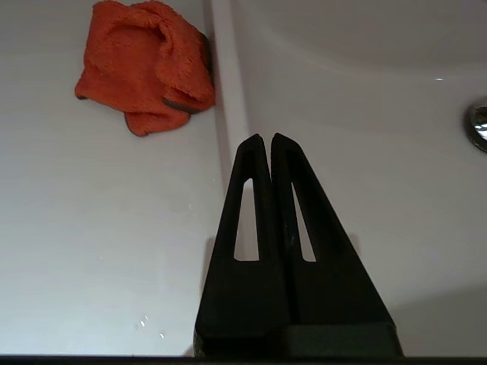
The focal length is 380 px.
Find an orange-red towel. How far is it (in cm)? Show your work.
Position in the image: (146, 65)
Endpoints: (136, 136), (165, 3)
Apparent span = √((165 − 136)² + (136 − 3)²) = 136 px
True span ≈ 11.2 cm
Distance = focal length × true span / apparent span = 380 × 11.2 / 136 = 31.3 cm
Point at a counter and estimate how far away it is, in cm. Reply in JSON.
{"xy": [65, 211], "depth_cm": 30.5}
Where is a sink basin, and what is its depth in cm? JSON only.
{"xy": [384, 182], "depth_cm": 37.9}
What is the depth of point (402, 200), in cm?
37.2
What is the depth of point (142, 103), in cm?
32.1
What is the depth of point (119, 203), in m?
0.309
